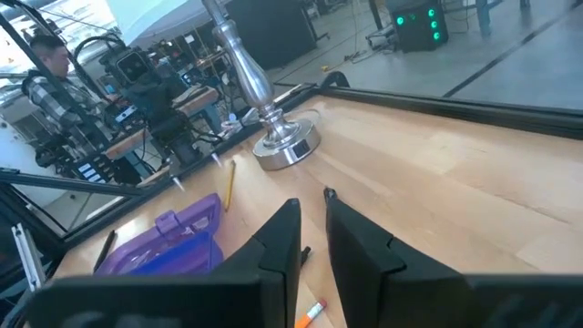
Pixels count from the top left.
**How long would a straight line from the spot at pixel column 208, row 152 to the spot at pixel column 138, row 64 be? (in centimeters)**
24.6 centimeters

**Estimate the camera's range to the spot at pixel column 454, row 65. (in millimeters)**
2310 millimeters

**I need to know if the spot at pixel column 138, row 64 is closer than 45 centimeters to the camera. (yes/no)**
no

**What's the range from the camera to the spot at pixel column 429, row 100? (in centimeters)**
44.5 centimeters

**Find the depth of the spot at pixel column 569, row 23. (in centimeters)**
206.9 centimeters

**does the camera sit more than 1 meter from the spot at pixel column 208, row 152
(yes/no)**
no

